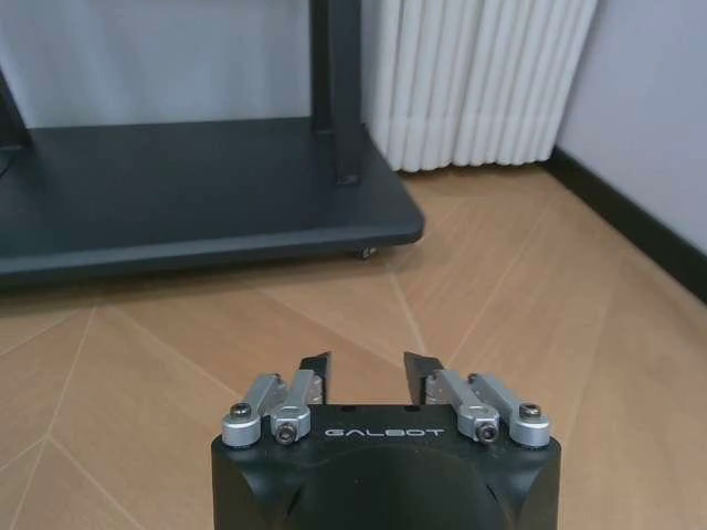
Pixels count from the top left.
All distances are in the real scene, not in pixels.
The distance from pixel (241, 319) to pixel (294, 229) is 13.5 centimetres.
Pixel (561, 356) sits 53.1 centimetres from the camera.
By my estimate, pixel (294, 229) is 56.8 centimetres from the camera.
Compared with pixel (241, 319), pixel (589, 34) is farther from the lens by 22.1 centimetres.
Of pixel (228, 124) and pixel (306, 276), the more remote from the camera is pixel (228, 124).
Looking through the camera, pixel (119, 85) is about 80.4 centimetres away.
